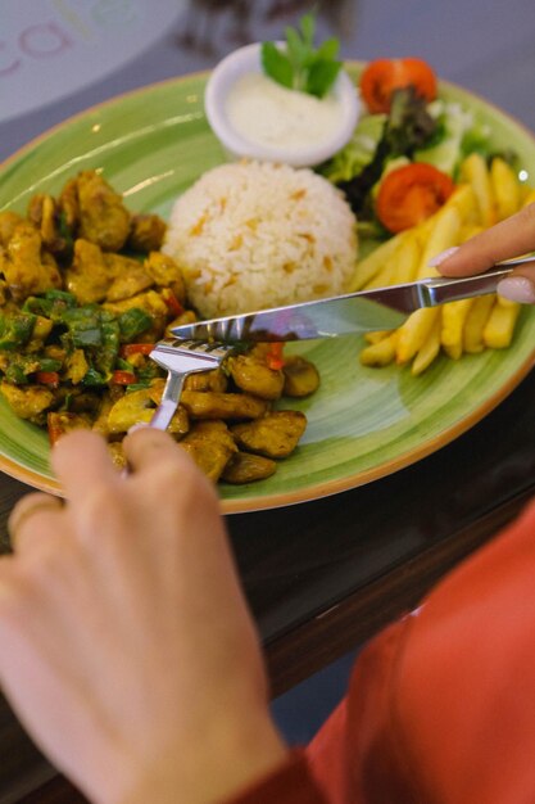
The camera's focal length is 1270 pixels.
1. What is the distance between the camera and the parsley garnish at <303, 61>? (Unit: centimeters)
65.3 centimeters
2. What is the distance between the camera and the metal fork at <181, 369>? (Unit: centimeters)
50.6 centimeters
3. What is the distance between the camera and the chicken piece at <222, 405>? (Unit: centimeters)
51.2 centimeters
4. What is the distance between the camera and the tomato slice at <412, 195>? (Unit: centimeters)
62.1 centimeters
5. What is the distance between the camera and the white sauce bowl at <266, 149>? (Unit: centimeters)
64.2 centimeters
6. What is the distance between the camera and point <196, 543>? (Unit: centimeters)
35.5 centimeters
